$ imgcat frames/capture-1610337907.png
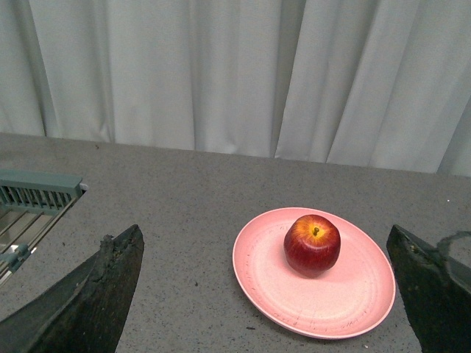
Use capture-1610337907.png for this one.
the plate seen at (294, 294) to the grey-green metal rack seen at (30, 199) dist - 590mm
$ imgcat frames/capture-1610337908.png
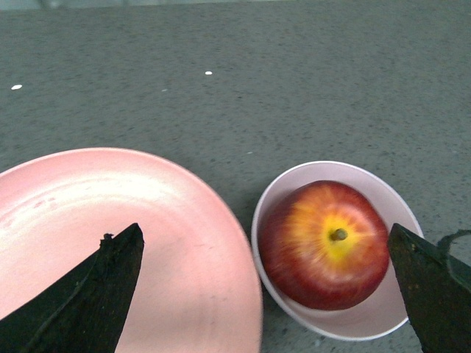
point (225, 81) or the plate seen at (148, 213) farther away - point (225, 81)
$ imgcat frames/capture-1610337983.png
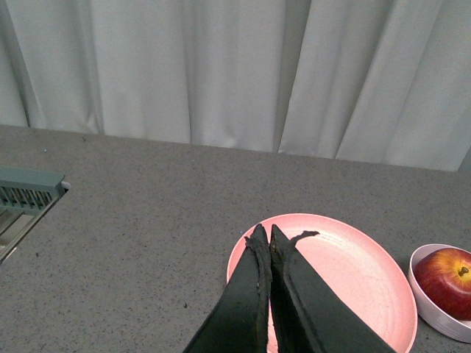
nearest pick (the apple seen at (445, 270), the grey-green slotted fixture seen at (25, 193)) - the apple
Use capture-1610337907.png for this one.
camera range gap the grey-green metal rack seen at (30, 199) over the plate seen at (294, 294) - 234mm
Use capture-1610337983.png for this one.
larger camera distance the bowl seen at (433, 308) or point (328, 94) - point (328, 94)
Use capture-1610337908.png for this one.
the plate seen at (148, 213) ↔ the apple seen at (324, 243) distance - 132mm
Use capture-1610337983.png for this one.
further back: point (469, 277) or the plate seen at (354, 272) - the plate seen at (354, 272)
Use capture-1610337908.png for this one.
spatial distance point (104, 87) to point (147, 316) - 221mm
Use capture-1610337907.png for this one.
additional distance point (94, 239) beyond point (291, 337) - 123mm
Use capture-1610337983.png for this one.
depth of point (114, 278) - 386mm
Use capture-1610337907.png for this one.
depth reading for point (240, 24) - 579mm
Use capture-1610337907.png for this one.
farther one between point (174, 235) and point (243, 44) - point (243, 44)
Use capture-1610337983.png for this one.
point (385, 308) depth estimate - 357mm
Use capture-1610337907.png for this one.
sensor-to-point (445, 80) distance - 592mm
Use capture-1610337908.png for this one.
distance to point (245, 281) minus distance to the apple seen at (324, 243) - 28mm
